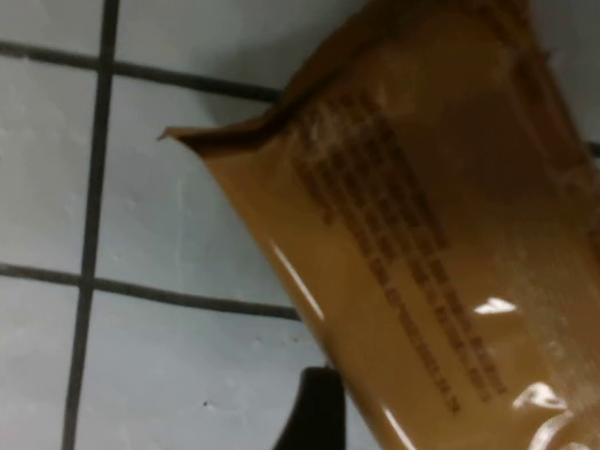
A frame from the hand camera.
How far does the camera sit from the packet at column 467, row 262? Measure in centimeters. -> It's roughly 12.9 cm from the lens.
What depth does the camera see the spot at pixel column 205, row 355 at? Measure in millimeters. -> The spot at pixel column 205, row 355 sits about 144 mm away.
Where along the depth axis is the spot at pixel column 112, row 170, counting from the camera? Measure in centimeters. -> Close to 13.5 cm.
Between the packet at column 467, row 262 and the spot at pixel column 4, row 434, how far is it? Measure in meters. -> About 0.103 m.
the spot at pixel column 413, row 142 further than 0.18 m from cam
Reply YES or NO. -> NO.
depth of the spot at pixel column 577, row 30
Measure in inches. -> 5.2 in or so.
